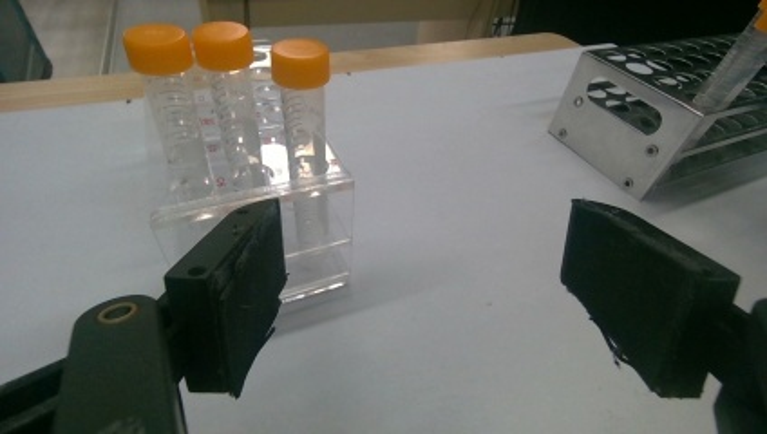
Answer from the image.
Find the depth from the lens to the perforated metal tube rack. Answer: 11.3 inches
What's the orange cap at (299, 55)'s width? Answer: 0.8 inches
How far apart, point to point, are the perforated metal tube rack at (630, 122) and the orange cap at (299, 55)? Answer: 10.3 inches
